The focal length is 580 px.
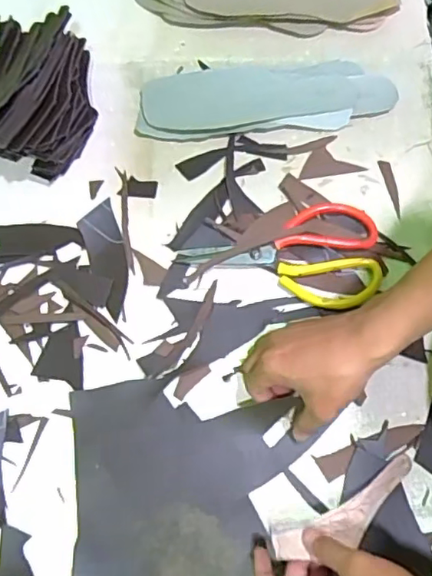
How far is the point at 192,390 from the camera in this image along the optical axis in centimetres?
55.9

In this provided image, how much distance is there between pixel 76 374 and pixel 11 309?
97mm

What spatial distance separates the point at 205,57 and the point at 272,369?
419 millimetres

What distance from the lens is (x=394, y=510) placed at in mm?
511

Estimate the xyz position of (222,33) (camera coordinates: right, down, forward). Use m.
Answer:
(0.009, -0.319, 0.715)

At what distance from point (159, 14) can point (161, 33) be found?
2.9 centimetres

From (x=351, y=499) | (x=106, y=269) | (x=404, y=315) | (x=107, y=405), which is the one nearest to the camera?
(x=404, y=315)

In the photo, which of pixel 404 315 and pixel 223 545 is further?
pixel 223 545

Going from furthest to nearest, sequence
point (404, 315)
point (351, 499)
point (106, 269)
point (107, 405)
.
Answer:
point (106, 269) → point (107, 405) → point (351, 499) → point (404, 315)

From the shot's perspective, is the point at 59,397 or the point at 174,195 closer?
the point at 59,397

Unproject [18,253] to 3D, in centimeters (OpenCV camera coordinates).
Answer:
(-21.0, -3.6, 62.4)

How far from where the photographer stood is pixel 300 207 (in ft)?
2.040

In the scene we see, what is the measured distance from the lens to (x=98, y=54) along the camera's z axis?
71.2cm

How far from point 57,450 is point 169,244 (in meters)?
0.231

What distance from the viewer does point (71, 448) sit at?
551 millimetres

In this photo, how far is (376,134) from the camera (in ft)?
2.132

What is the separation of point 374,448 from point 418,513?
2.59 inches

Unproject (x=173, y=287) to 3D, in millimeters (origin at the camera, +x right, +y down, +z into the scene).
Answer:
(-44, -1, 599)

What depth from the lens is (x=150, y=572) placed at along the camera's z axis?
0.506 meters

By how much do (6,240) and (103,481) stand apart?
0.276 m

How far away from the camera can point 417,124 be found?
2.122 ft

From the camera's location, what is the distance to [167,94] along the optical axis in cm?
65.9

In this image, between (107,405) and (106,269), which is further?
(106,269)
